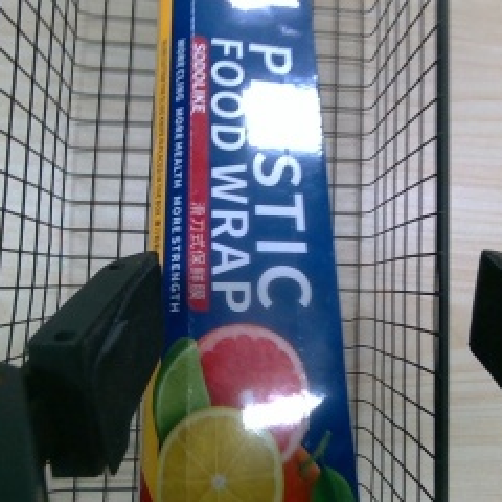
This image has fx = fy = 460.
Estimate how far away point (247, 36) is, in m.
0.137
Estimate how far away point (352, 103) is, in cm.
23.0
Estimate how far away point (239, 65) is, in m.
0.134
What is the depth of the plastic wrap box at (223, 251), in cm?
12.6
